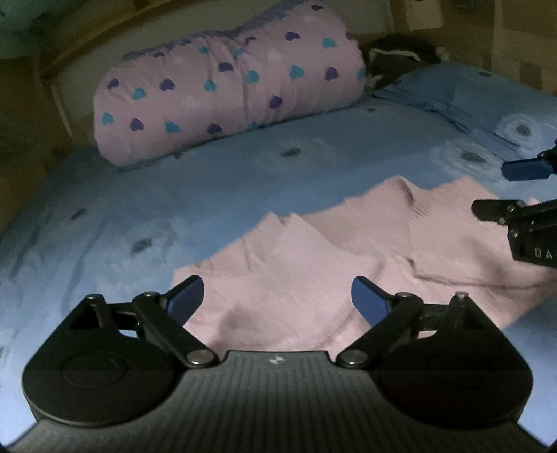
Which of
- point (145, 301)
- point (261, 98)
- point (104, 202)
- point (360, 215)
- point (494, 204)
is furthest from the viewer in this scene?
point (261, 98)

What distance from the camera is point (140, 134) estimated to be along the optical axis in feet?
2.294

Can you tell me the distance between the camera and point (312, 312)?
0.220 metres

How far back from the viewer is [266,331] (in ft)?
0.681

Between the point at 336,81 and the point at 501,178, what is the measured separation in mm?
553

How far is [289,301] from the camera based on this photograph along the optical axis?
23.9 cm

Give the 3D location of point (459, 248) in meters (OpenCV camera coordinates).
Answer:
(0.202, 0.033, 0.242)

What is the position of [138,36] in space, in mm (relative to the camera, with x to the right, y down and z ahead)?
(-682, -890, 905)

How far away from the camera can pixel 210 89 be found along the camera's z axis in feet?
2.225

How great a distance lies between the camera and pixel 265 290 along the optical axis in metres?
0.259

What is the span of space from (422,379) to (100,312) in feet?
0.344

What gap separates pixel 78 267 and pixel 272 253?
39.2cm

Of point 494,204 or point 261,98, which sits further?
point 261,98

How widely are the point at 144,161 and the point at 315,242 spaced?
70.7 centimetres

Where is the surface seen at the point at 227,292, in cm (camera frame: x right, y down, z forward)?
(-5.4, 7.7, 26.5)

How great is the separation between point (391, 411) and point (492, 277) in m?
0.247

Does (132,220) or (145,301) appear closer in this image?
(145,301)

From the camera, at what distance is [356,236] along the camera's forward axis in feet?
1.019

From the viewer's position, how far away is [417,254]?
0.255 meters

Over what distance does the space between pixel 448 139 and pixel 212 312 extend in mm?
581

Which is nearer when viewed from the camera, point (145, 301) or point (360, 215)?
point (145, 301)

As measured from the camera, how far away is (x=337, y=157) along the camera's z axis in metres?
0.517

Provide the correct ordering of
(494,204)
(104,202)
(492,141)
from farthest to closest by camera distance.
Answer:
1. (104,202)
2. (492,141)
3. (494,204)
